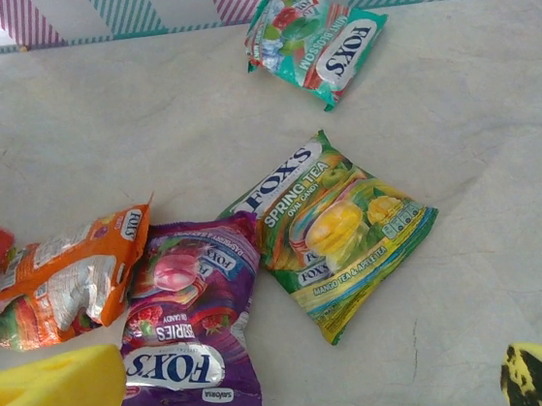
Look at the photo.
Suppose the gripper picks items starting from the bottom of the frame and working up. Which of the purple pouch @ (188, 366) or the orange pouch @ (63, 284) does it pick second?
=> the orange pouch
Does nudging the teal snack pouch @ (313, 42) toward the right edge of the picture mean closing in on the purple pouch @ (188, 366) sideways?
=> no
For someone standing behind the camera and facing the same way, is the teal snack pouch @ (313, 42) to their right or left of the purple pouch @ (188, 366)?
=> right
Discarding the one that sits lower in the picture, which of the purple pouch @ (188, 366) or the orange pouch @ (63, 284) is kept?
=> the orange pouch
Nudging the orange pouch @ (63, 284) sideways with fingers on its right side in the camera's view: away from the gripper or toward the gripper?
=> away from the gripper
